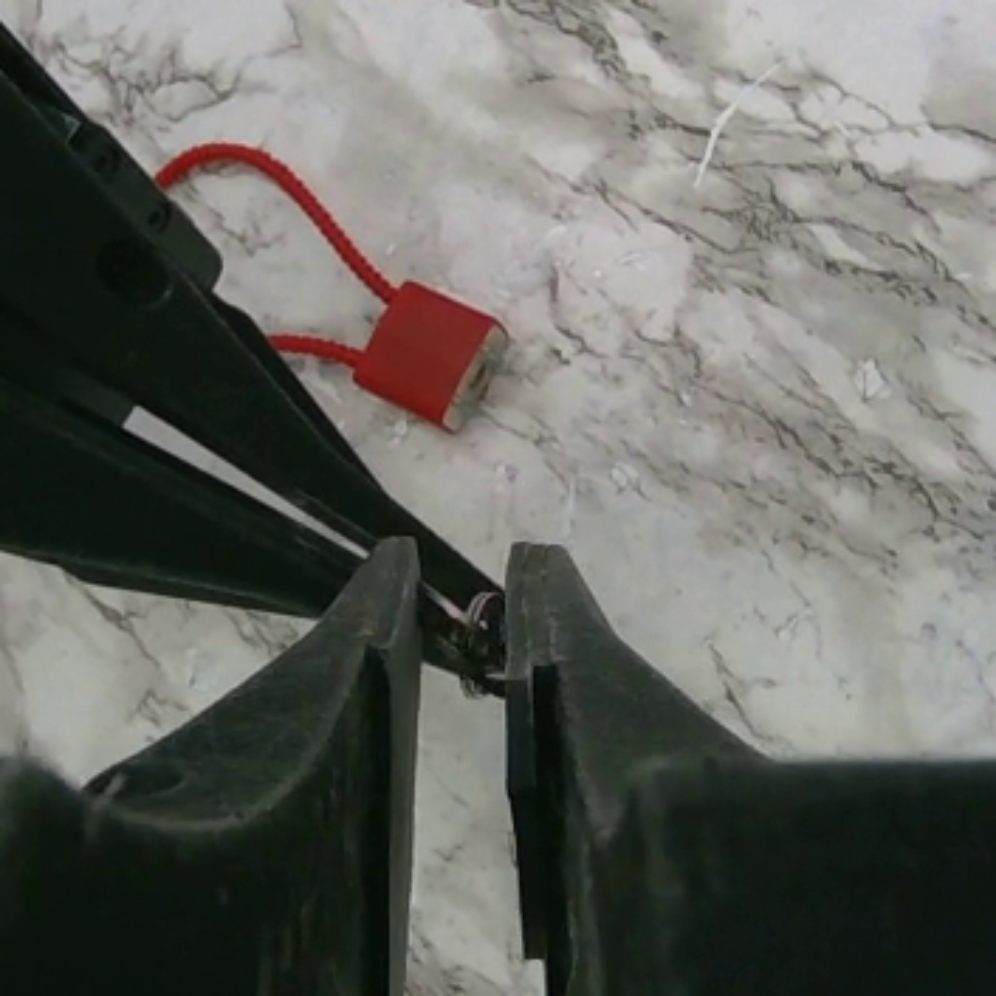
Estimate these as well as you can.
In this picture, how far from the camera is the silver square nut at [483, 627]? The camera is separated from the silver square nut at [483, 627] by 162 millimeters.
